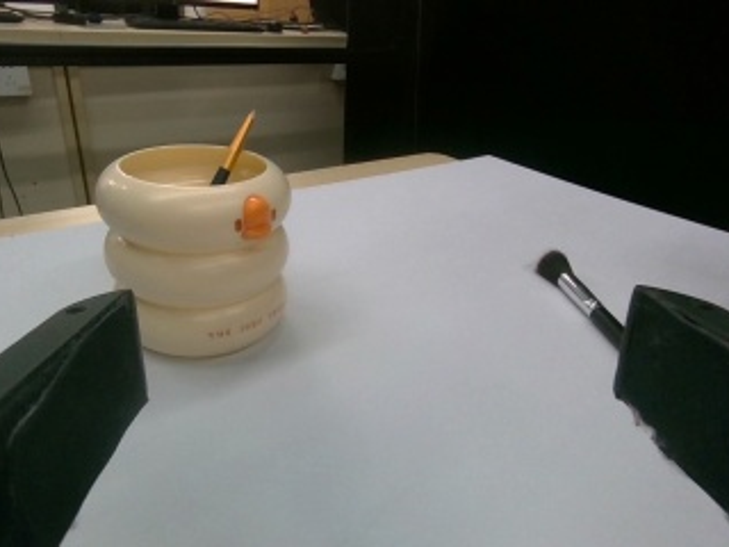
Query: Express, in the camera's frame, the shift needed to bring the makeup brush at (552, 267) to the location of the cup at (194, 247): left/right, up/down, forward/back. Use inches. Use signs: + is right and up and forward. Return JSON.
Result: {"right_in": -9.4, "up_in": 0.3, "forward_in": -5.8}
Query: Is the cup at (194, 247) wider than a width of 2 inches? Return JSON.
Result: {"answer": true}
